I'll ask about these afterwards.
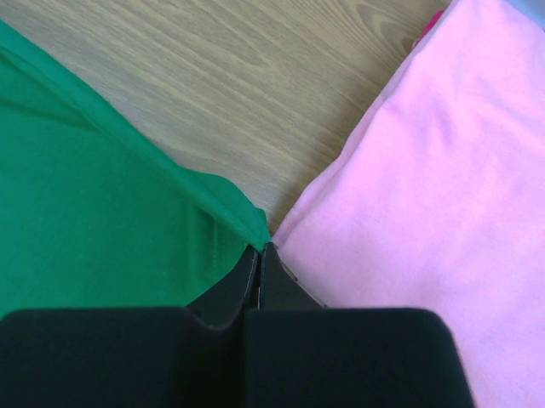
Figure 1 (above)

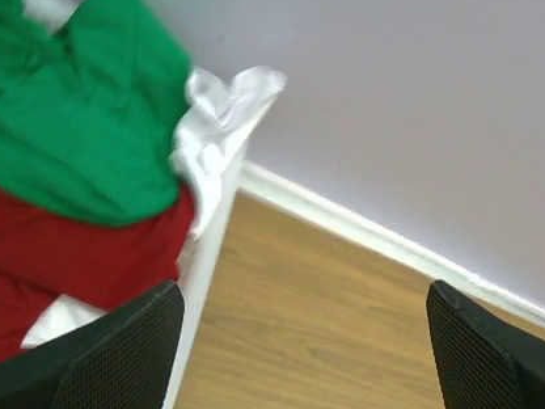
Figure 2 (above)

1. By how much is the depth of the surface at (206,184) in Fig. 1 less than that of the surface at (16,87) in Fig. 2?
0.169 meters
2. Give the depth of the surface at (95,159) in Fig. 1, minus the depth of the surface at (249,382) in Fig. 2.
-0.254 meters
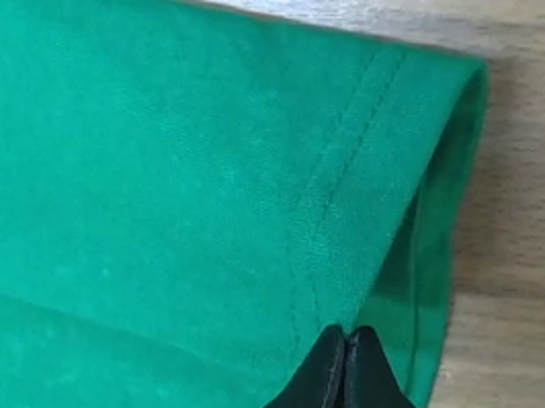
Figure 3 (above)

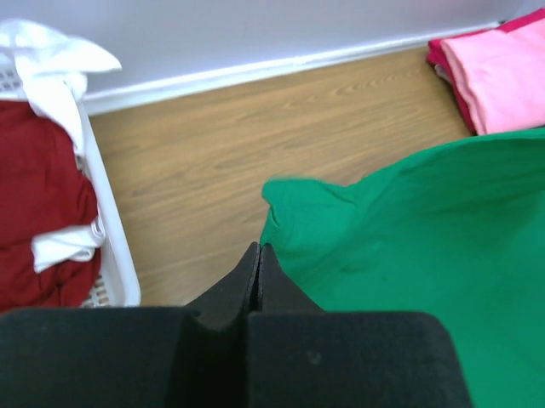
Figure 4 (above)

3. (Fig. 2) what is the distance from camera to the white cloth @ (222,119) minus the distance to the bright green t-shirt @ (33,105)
approximately 0.061 meters
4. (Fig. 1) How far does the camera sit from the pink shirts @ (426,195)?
approximately 0.172 meters
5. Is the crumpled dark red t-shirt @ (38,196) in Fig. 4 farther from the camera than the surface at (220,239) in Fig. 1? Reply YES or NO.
YES
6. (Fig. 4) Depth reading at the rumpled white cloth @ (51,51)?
approximately 0.368 meters
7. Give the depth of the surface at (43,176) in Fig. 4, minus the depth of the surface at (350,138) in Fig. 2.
-0.168 meters
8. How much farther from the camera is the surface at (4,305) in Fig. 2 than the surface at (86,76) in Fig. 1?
0.137 meters
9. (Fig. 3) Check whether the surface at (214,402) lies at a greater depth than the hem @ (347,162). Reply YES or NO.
YES
